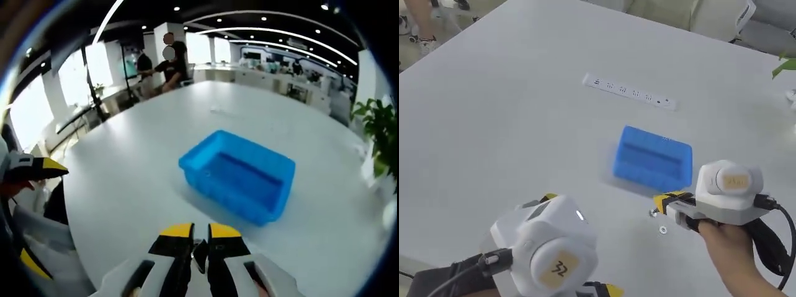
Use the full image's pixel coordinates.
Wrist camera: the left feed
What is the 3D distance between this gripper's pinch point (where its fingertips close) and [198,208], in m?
0.079

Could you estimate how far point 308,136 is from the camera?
1.106 feet

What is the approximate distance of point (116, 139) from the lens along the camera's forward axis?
1.259 ft

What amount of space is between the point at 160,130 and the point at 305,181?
16.40 inches

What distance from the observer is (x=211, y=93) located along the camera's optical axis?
66.9cm

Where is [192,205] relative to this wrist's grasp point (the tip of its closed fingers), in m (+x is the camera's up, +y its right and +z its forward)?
(-0.016, -0.017, 0.080)

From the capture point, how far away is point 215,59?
405.7 centimetres

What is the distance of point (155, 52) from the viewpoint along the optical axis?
260.9 cm

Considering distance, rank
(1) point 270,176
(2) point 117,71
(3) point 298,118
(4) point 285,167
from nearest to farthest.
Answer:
(4) point 285,167
(1) point 270,176
(3) point 298,118
(2) point 117,71

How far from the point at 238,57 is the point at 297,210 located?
20.403 ft

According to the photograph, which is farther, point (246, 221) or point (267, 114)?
point (267, 114)

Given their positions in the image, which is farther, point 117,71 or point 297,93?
point 297,93

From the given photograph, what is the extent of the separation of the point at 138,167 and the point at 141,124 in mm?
240

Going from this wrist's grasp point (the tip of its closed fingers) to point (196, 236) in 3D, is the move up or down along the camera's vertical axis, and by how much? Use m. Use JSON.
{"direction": "down", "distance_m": 0.051}

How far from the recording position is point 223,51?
3948 millimetres

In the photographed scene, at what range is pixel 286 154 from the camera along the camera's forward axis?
0.923 feet

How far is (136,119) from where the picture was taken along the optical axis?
0.484 m

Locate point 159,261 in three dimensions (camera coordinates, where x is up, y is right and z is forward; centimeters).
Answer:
(-5.0, -2.0, 4.7)

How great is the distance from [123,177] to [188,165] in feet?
0.554

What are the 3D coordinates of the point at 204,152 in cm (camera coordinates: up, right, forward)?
(1.3, 0.8, 25.2)

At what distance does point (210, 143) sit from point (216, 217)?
0.142 m

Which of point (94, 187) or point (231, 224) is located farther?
point (94, 187)

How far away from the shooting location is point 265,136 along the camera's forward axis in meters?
0.340

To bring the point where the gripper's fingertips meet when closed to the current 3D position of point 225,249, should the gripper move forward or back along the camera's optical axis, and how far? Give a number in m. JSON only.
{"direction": "back", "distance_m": 0.064}

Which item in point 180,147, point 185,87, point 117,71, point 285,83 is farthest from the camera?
point 285,83

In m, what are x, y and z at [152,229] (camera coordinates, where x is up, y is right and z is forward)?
(-0.111, -0.075, 0.175)

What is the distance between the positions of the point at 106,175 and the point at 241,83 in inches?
101.52
